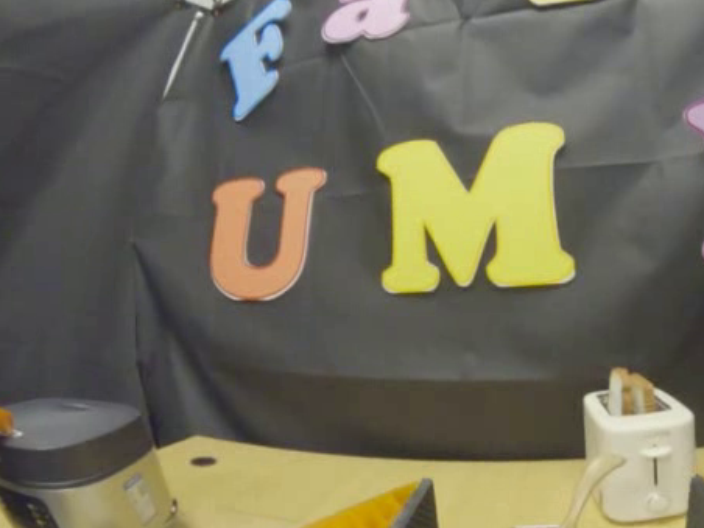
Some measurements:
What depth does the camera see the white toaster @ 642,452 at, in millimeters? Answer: approx. 471 mm
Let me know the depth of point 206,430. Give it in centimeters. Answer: approx. 121.0 cm
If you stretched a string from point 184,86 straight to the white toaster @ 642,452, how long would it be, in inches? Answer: approx. 61.2 in
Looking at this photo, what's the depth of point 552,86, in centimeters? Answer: approx. 81.4 cm
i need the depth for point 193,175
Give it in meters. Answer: approx. 1.328 m
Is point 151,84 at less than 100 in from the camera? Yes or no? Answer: yes
